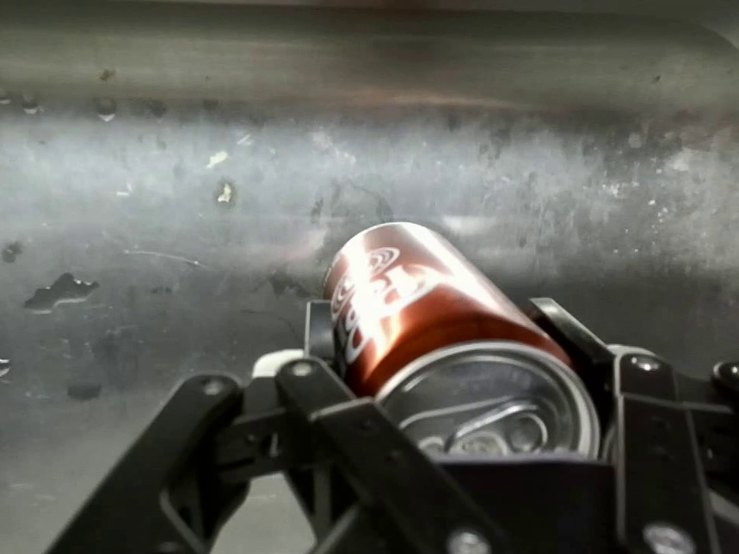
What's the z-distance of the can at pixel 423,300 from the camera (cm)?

14.1 cm.

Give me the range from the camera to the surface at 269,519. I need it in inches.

9.8 in.

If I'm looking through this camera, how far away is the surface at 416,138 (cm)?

21.3 cm.

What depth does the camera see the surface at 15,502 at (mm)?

221 mm.

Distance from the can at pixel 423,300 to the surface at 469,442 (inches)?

1.4 in.

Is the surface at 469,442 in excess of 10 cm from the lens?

Yes.

